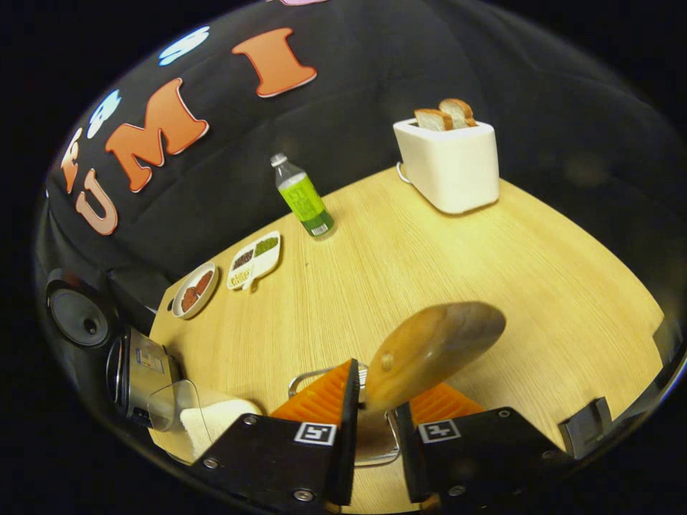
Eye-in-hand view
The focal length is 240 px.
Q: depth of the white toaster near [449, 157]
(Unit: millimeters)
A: 273
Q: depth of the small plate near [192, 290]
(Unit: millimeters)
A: 581
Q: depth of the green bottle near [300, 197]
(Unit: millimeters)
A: 412
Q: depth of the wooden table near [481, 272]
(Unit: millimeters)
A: 258
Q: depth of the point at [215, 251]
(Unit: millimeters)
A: 763
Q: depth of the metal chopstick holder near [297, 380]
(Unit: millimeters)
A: 261
